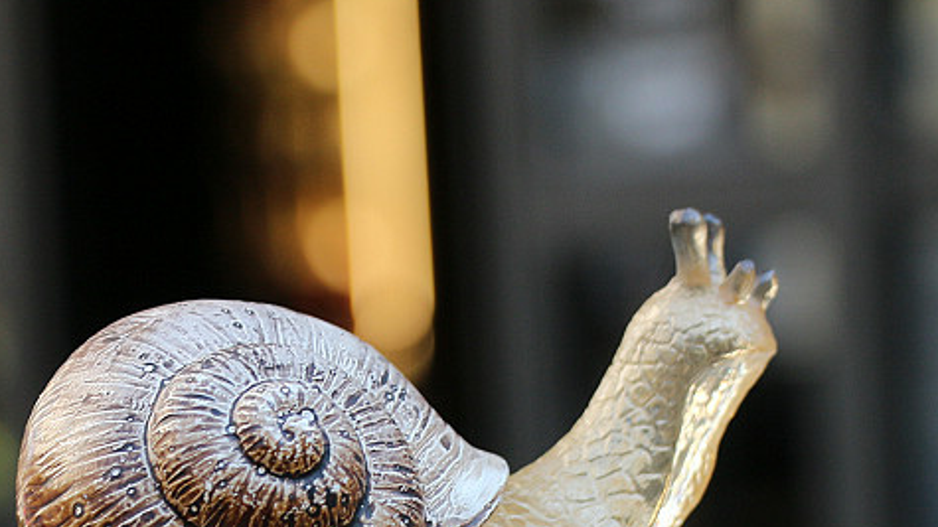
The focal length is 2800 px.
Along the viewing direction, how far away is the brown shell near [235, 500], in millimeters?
416 millimetres
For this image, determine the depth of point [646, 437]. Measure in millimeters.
476 millimetres
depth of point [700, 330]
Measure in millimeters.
475 millimetres
